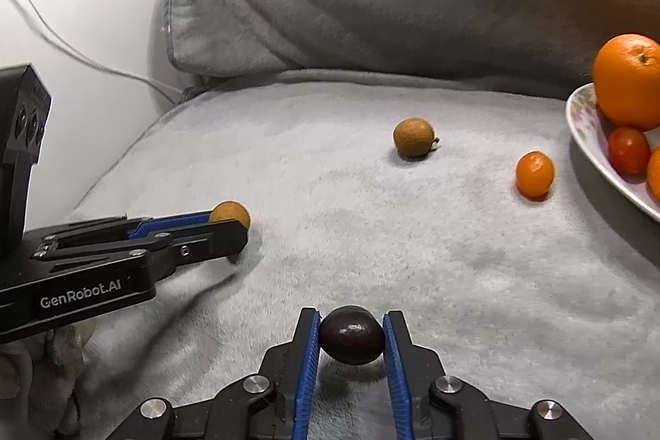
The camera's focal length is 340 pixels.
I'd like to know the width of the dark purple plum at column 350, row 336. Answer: Roughly 0.9in.
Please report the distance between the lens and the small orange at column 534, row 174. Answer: Roughly 6.5in.
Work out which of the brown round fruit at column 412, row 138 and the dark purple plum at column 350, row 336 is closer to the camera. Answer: The dark purple plum.
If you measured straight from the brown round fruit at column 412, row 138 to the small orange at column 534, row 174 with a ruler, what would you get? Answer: Roughly 3.2in.
